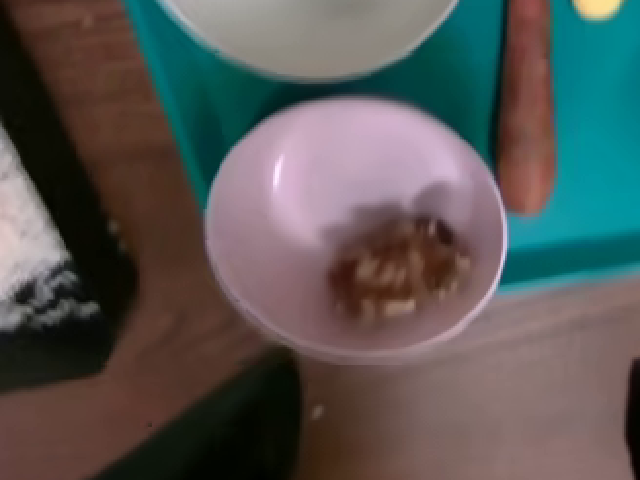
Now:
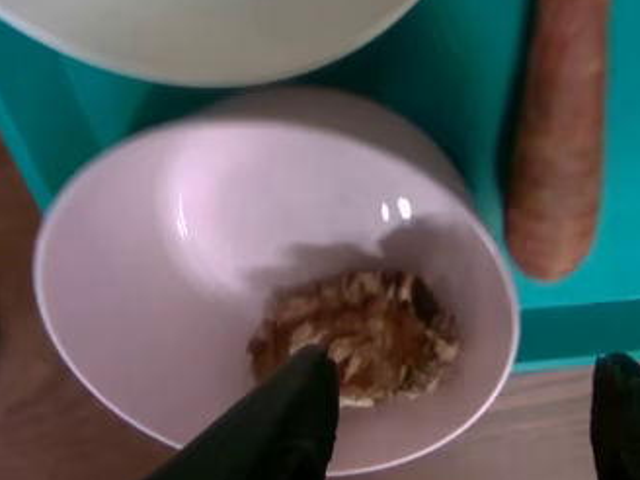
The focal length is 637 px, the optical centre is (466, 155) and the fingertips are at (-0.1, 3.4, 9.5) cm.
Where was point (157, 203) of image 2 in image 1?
[272, 172]
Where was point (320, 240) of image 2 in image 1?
[373, 201]
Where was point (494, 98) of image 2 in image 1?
[484, 95]
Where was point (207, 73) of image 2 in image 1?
[313, 71]
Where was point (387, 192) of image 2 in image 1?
[419, 159]
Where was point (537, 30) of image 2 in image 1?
[507, 45]
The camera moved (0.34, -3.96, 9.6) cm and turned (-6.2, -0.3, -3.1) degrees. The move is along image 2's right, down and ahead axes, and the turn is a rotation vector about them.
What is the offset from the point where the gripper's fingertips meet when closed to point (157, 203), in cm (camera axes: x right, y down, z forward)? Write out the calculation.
In image 1: (272, 172)
Lens distortion: small
Corrected for the turn = (272, 172) rotated by (6.2, 0.3, 3.1) degrees = (276, 93)
Disparity in x = 276 - 157 = 119 px
Pixels from centre = 276 - 466 = -190 px
Depth = (focal length * move right - pixels from centre * move ahead) / disparity = (637 * 0.34 - (-190) * 9.6) / 119 = (216.58 - (-1824)) / 119 = 2040.58 / 119 = 17.1 cm
Right of the camera = (x - centre x) * depth / focal length = (157 - 466) * 17.1 / 637 = -8.3 cm
Down from the camera = (y - centre y) * depth / focal length = (203 - 155) * 17.1 / 637 = 1.3 cm
Offset = (right, down, depth) - fingertips = (-8.3, 1.3, 17.1) - (-0.1, 3.4, 9.5) = (-8.2, -2.1, 7.6) cm
Would closing now pinch that exact spot? no
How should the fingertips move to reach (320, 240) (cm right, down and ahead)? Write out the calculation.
In image 1: (373, 201)
Lens distortion: small
Corrected for the turn = (373, 201) rotated by (6.2, 0.3, 3.1) degrees = (376, 127)
Disparity in y = 127 - 240 = -113 px
Pixels from centre = 127 - 155 = -28 px
Depth = (focal length * move down - pixels from centre * move ahead) / disparity = (637 * (-3.96) - (-28) * 9.6) / (-113) = (-2522.52 - (-268.8)) / (-113) = -2253.72 / (-113) = 19.9 cm
Right of the camera = (x - centre x) * depth / focal length = (320 - 466) * 19.9 / 637 = -4.6 cm
Down from the camera = (y - centre y) * depth / focal length = (240 - 155) * 19.9 / 637 = 2.7 cm
Offset = (right, down, depth) - fingertips = (-4.6, 2.7, 19.9) - (-0.1, 3.4, 9.5) = (-4.5, -0.7, 10.4) cm
Would closing now pinch that exact spot? no
